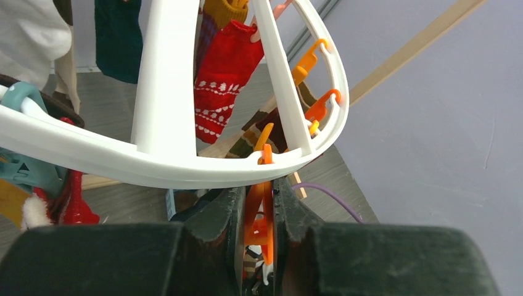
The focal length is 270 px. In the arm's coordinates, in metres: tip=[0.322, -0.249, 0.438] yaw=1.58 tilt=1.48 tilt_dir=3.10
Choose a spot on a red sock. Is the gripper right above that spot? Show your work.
Red sock: at (235, 55)
Where the gripper would land: (256, 181)
Gap right in the image ≈ 0.013 m (measured parallel to the ground, though from here the point appears left of the landing spot)
Gap up in the image ≈ 0.229 m
Image right, in the arm's axes = (cos(yaw), sin(yaw)) = (cos(1.58), sin(1.58)) = (-0.009, 1.000)
Image up, in the arm's axes = (-sin(yaw), cos(yaw)) = (-1.000, -0.009)
Move = gap right × image right + gap up × image up = 0.013 × (-0.009, 1.000) + 0.229 × (-1.000, -0.009) = (-0.229, 0.011) m
New position = tip + move = (0.322, -0.249) + (-0.229, 0.011) = (0.093, -0.238) m
Distance to move = √((-0.229)² + 0.011²) = 0.229 m
Lined up (within 0.02 m)? 0.229 ≥ 0.02, so no
